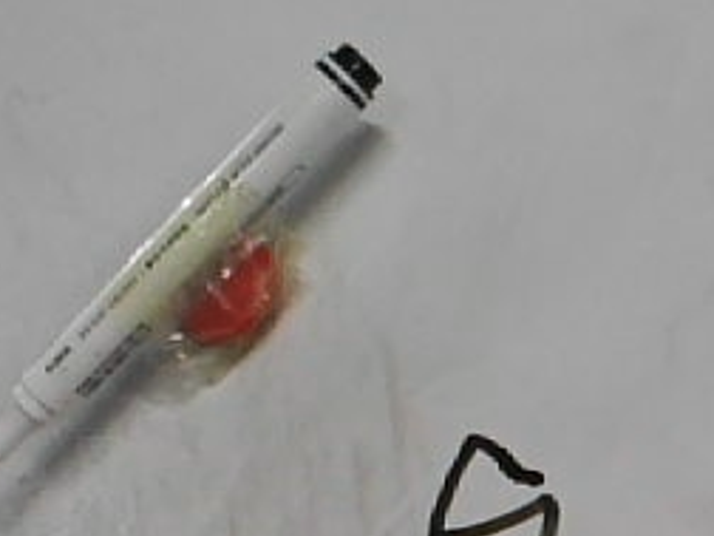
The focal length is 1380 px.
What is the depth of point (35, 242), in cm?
39.3
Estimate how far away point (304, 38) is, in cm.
37.6
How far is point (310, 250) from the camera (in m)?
0.348
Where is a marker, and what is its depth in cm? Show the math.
Pixel: (143, 304)
Opposite edges: (141, 244), (195, 294)
Size in pixels = sqrt((195 - 141)^2 + (294 - 244)^2) = 74 px
True size: about 1.8 cm
Distance = focal length * true size / size in pixels = 1380 * 1.8 / 74 = 33.6 cm
